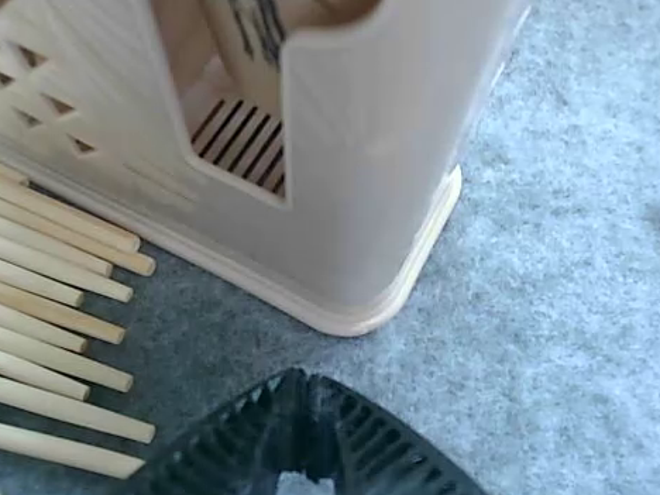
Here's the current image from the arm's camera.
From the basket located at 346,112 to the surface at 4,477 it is 0.126 metres.
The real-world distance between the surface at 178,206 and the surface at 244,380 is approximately 0.048 metres.
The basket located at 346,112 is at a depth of 0.089 metres.
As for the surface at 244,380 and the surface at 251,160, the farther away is the surface at 244,380.
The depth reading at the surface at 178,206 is 0.158 metres.
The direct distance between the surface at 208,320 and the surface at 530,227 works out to 0.098 metres.
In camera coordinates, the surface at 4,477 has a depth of 0.153 metres.
